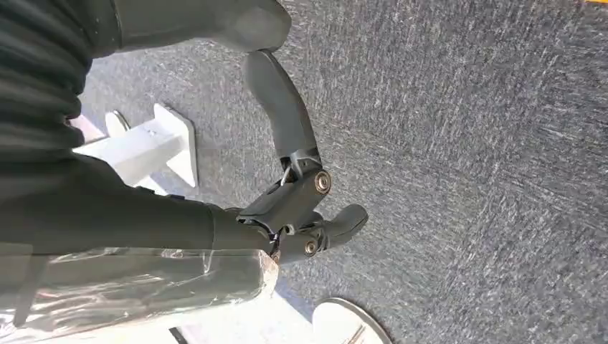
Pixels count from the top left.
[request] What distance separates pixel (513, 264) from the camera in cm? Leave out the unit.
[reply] 59.9
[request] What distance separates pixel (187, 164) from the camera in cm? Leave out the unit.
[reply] 138.0
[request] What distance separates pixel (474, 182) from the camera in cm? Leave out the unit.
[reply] 59.3
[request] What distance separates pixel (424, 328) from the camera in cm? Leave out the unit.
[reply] 81.2
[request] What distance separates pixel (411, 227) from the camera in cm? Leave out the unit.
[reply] 72.3
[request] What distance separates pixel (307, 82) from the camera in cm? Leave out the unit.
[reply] 78.3
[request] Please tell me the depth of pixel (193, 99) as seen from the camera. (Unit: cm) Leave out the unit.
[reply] 120.8
